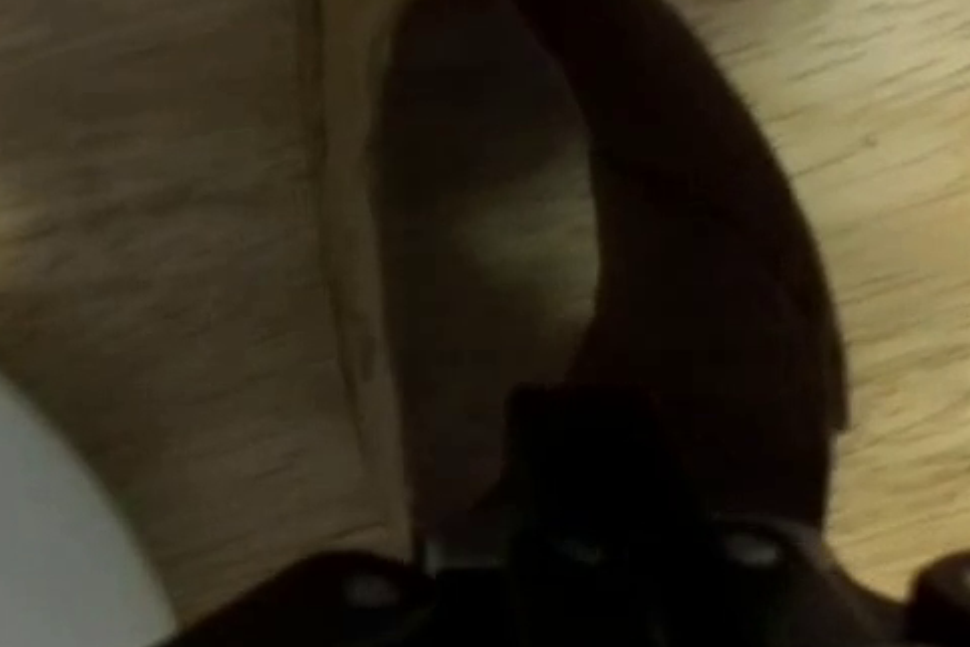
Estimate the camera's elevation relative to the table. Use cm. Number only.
18.1
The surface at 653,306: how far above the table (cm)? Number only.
1.7
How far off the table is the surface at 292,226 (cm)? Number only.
0.0
